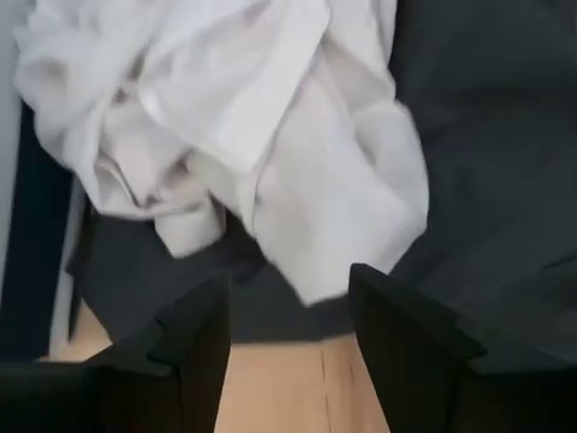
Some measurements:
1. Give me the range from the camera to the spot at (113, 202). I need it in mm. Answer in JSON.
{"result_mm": 265}
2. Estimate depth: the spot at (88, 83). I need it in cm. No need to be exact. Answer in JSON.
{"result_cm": 27}
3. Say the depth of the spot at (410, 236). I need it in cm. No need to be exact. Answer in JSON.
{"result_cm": 22}
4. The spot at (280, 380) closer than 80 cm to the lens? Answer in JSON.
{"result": true}
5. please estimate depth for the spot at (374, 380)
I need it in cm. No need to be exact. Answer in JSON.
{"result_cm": 9}
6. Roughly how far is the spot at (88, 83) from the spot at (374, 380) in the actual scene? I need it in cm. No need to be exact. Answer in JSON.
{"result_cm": 27}
